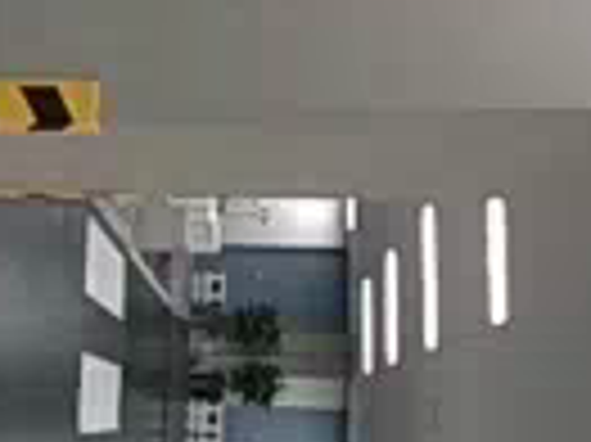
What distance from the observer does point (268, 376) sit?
12948mm

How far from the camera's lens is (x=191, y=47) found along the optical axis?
2116mm

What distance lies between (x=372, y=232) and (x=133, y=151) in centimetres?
937.4

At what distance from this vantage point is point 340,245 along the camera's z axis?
43.828 feet

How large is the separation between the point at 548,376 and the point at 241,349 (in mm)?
7803

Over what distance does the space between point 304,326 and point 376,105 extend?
11161 mm

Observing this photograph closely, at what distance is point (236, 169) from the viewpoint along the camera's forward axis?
8.382 ft

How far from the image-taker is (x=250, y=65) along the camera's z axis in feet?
6.935

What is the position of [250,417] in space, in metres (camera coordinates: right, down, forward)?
(-0.637, 2.555, 12.921)

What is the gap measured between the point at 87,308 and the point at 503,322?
273.4cm

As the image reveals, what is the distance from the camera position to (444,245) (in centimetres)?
831.8

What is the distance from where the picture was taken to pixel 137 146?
7.496 feet

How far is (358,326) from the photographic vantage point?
12362mm

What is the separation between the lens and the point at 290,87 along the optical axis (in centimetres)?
210.7

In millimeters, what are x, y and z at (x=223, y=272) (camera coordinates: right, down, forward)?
(-1013, 694, 13223)

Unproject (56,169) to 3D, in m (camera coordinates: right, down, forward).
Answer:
(-0.633, -0.137, 2.524)
